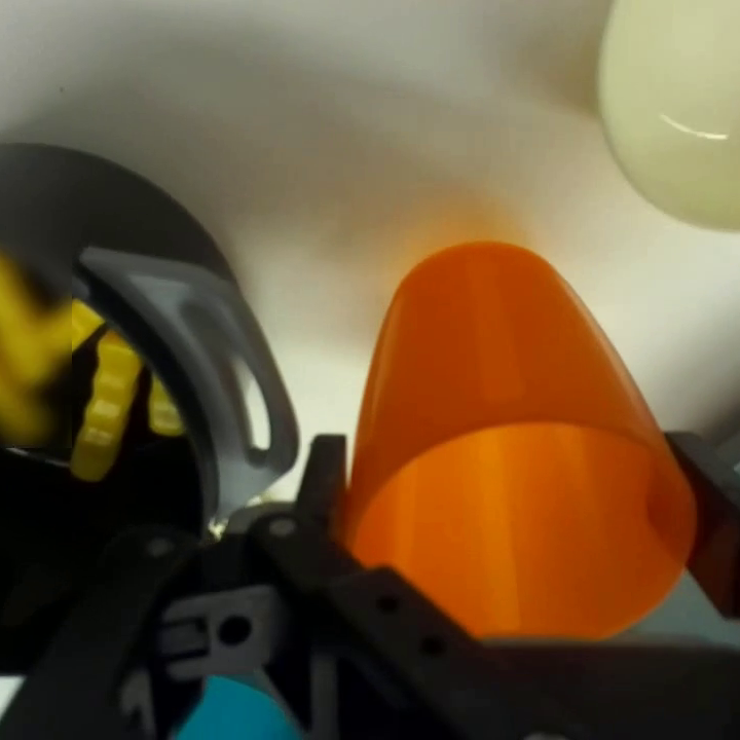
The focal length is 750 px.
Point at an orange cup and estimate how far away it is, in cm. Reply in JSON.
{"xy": [518, 496], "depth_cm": 18.4}
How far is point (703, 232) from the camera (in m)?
0.218
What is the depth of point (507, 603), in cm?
16.8
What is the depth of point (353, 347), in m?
0.236
